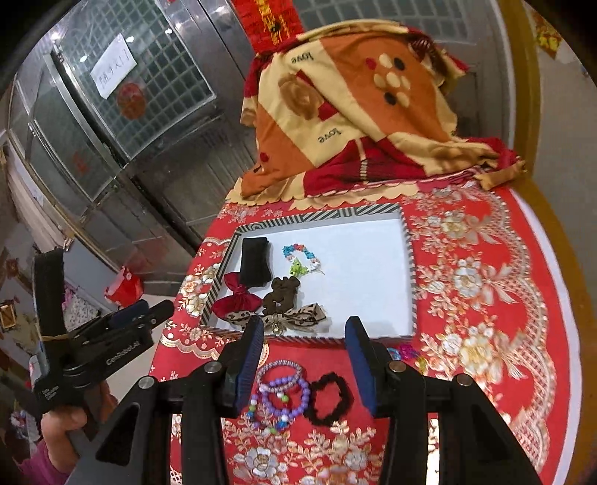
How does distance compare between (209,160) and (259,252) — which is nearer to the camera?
(259,252)

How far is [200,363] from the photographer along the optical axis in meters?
0.350

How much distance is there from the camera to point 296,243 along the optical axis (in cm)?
41.4

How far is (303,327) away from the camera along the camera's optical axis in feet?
1.030

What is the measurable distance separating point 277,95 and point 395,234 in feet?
1.455

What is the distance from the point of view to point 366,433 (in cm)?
21.0

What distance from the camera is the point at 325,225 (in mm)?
428

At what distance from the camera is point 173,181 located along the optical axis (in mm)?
946

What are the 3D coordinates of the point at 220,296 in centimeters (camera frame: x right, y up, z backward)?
(-14.9, -5.9, -40.8)

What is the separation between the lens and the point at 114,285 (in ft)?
6.292

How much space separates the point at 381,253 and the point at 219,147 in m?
0.742

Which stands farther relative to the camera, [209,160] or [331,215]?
[209,160]

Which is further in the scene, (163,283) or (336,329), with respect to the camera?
(163,283)

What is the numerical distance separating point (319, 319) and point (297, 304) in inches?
2.41

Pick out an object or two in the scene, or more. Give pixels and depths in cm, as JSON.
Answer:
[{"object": "black scrunchie", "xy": [330, 399], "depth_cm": 25.2}]

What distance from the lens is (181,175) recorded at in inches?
35.68

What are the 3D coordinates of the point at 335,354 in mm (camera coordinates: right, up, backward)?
(46, -119, -286)

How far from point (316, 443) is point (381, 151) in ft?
1.855
